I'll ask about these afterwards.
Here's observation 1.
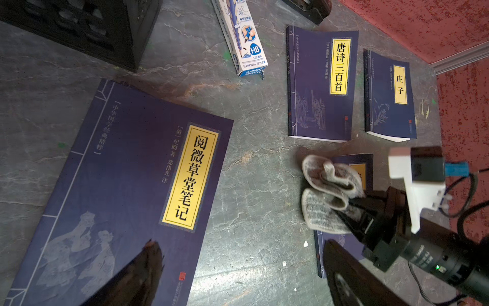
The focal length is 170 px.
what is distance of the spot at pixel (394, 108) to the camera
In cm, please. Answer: I'd say 40.7 centimeters.
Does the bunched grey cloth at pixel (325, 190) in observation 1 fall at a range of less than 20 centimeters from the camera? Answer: Nope
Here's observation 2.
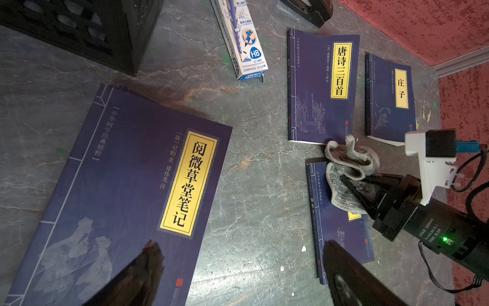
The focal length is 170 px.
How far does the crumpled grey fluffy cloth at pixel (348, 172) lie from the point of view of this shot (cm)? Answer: The crumpled grey fluffy cloth at pixel (348, 172) sits about 29.6 centimeters away.
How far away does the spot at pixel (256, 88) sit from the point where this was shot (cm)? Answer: Approximately 27.1 centimeters.
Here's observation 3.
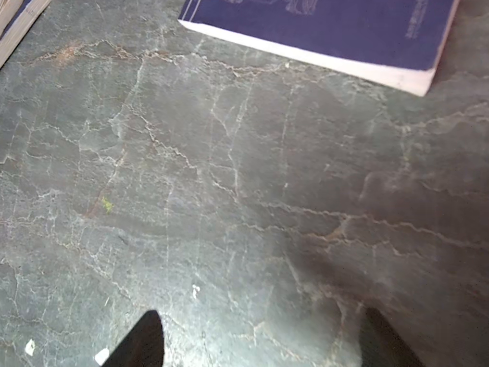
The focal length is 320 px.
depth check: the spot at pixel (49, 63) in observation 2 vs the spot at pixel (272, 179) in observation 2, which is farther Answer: The farther one is the spot at pixel (272, 179) in observation 2.
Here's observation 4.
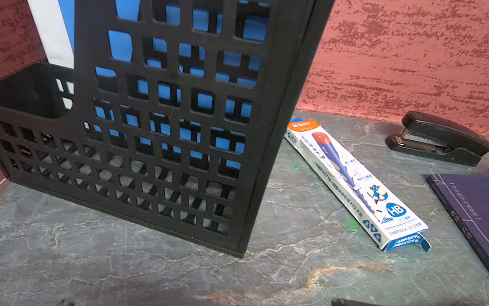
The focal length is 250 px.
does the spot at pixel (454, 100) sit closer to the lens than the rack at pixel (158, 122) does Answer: Nope
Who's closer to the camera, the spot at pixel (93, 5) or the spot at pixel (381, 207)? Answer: The spot at pixel (93, 5) is nearer.
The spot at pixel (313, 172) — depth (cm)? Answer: The depth is 32.4 centimeters.
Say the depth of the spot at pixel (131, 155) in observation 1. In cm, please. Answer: The spot at pixel (131, 155) in observation 1 sits about 16.0 centimeters away.
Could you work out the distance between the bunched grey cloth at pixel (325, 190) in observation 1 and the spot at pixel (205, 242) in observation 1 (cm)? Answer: It's about 18.9 centimeters.
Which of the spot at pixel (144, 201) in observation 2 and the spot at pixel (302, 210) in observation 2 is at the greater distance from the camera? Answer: It would be the spot at pixel (302, 210) in observation 2.
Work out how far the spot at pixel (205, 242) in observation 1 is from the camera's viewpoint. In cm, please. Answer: Roughly 21.4 centimeters from the viewpoint.
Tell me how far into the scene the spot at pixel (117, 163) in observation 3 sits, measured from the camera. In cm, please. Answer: Estimated at 18.9 centimeters.
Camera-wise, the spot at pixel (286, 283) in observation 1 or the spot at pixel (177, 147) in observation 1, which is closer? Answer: the spot at pixel (177, 147) in observation 1
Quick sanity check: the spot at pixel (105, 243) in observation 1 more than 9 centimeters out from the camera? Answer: Yep
